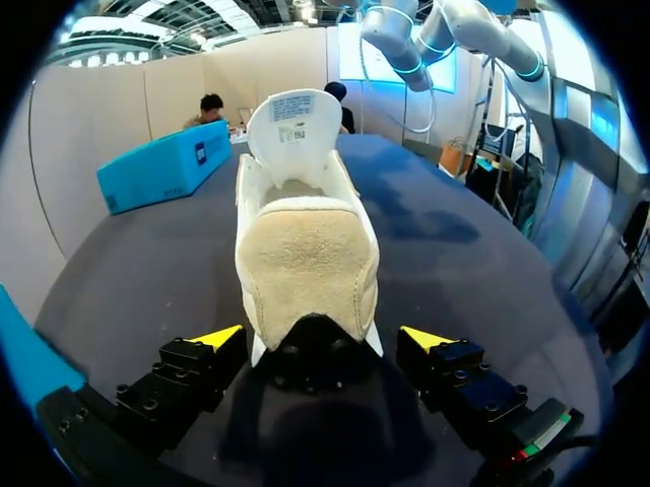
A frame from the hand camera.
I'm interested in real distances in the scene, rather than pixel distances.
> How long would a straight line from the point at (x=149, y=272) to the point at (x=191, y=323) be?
Taking depth into account, the point at (x=149, y=272) and the point at (x=191, y=323) are 121 mm apart.
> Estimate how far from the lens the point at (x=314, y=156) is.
In this image, the depth of the point at (x=314, y=156) is roughly 188 mm.
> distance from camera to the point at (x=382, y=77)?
The point at (x=382, y=77) has a depth from the camera of 1391 mm.
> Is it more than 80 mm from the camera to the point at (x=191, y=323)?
Yes.
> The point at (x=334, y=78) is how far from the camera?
In camera coordinates, the point at (x=334, y=78) has a depth of 1711 mm.
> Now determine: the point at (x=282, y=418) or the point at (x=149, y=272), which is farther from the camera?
Between the point at (x=282, y=418) and the point at (x=149, y=272), the one lying at greater depth is the point at (x=149, y=272).
